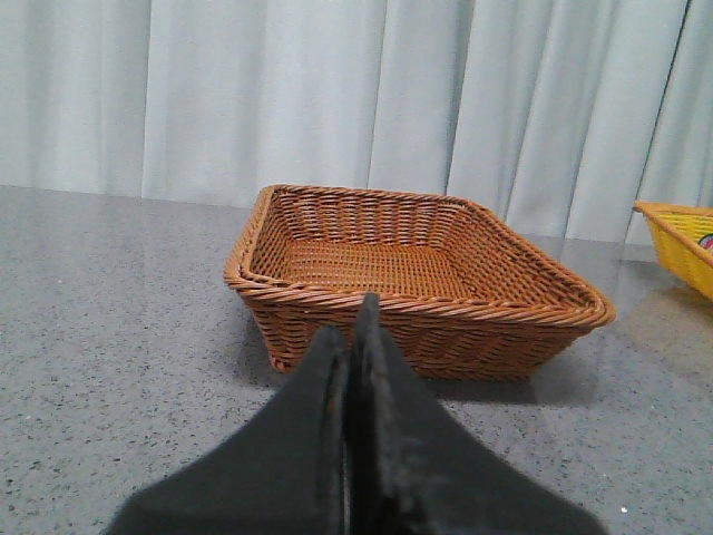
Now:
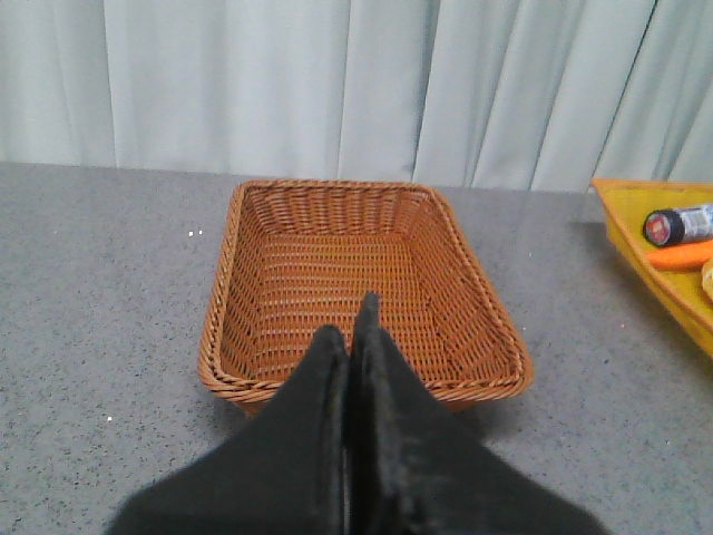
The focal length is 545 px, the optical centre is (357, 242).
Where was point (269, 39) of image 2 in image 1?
[304, 74]
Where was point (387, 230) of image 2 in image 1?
[420, 244]
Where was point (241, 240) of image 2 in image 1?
[269, 222]
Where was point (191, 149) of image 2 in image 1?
[218, 183]
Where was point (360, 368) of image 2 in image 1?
on the gripper
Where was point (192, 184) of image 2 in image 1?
[216, 213]
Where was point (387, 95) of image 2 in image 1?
[417, 131]
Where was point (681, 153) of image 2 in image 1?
out of view
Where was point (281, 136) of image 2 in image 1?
[309, 172]
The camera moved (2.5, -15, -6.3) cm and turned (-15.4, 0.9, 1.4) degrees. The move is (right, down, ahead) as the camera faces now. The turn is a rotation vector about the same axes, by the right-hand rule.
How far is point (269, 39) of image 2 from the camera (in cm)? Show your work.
Same point in image 1: (304, 74)
Lens distortion: small
With the camera's turn undone = (304, 74) rotated by (15.4, -0.9, -1.4) degrees = (281, -104)
Disparity in y = -104 - 39 = -143 px
Pixels from centre = -104 - 242 = -346 px
Depth = (focal length * move down - pixels from centre * move ahead) / disparity = (545 * (-15) - (-346) * (-6.3)) / (-143) = (-8175 - 2179.8) / (-143) = -10354.8 / (-143) = 72.4 cm
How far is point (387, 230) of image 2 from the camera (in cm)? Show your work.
Same point in image 1: (420, 244)
Lens distortion: small
With the camera's turn undone = (420, 244) rotated by (15.4, -0.9, -1.4) degrees = (412, 93)
Disparity in y = 93 - 230 = -137 px
Pixels from centre = 93 - 242 = -149 px
Depth = (focal length * move down - pixels from centre * move ahead) / disparity = (545 * (-15) - (-149) * (-6.3)) / (-137) = (-8175 - 938.7) / (-137) = -9113.7 / (-137) = 66.5 cm
